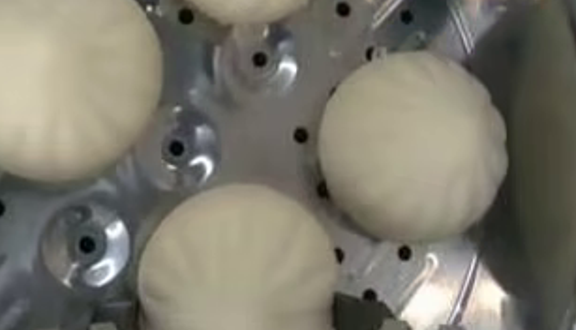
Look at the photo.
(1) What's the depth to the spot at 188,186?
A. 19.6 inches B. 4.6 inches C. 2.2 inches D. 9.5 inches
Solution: D.
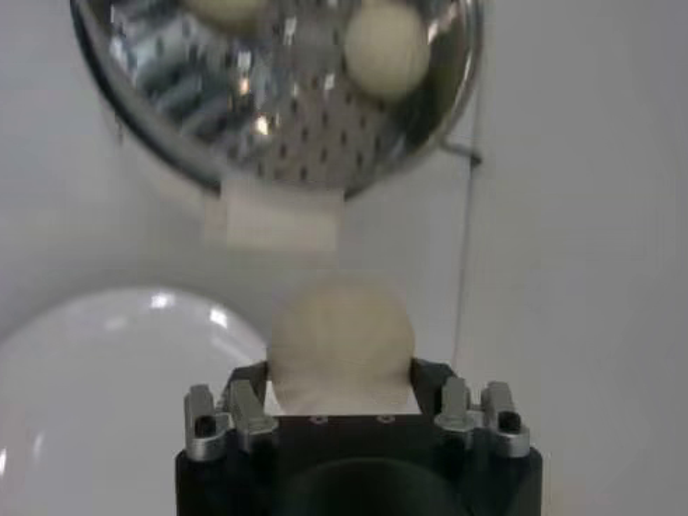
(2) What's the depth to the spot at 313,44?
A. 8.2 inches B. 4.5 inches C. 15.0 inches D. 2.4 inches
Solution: C.
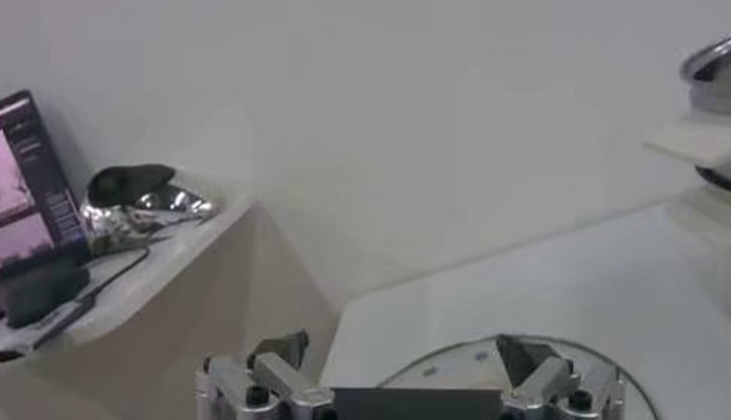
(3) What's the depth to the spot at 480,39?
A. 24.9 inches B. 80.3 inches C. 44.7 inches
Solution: A.
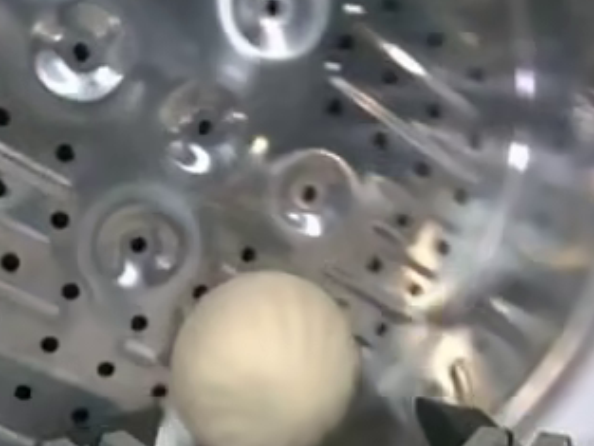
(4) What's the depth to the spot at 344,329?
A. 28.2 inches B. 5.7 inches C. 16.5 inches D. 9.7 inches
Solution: D.
